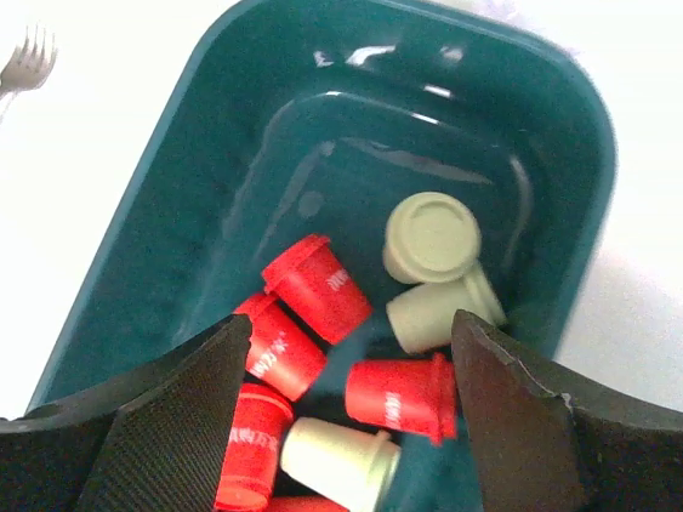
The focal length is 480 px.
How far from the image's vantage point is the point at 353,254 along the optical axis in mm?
226

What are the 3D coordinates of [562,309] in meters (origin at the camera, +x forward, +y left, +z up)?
(0.151, -0.071, -0.017)

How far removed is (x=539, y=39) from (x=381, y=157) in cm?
8.7

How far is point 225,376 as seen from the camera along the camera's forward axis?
4.94 inches

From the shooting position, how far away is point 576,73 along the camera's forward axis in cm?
16.3

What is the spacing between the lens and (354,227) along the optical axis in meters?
0.228

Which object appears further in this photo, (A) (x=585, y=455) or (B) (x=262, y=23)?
(B) (x=262, y=23)

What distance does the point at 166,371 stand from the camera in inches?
3.80

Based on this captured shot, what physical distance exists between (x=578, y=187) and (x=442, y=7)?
83 mm

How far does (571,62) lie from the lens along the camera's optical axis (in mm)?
163

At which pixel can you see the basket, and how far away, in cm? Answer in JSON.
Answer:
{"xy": [177, 121], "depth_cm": 18.4}

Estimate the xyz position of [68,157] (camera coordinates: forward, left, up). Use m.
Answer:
(0.262, 0.149, 0.054)

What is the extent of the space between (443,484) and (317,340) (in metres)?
0.082

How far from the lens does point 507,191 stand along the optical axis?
0.218m

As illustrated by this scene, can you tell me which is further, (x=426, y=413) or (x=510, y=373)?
(x=426, y=413)

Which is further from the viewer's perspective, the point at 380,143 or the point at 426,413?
the point at 380,143

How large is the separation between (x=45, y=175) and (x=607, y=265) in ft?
0.951

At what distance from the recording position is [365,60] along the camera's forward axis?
0.695 feet
